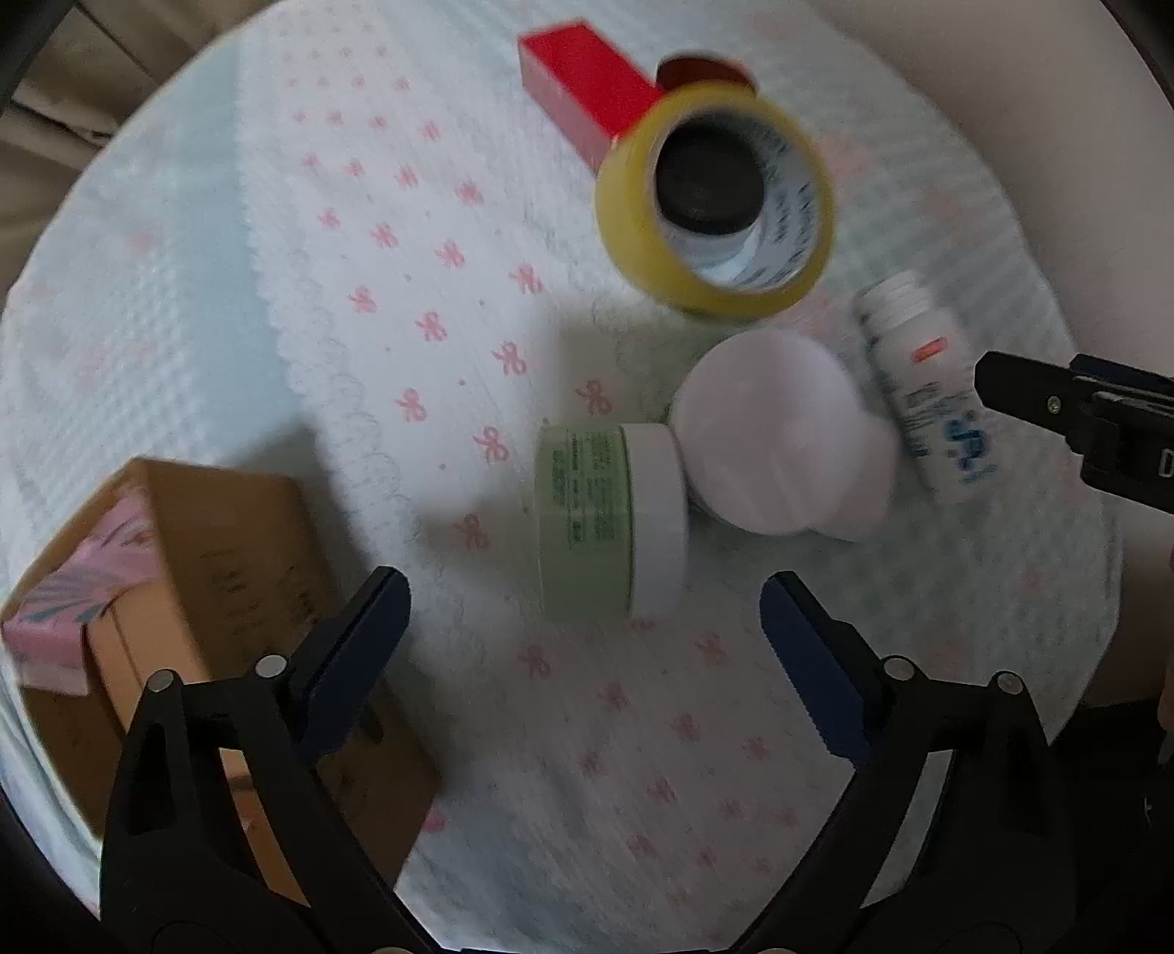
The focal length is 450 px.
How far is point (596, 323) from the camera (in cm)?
17.8
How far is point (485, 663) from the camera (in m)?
0.164
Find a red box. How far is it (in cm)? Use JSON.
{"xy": [585, 84], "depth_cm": 15.1}
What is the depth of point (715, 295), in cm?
14.6
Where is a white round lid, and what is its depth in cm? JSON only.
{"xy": [654, 461], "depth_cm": 12.1}
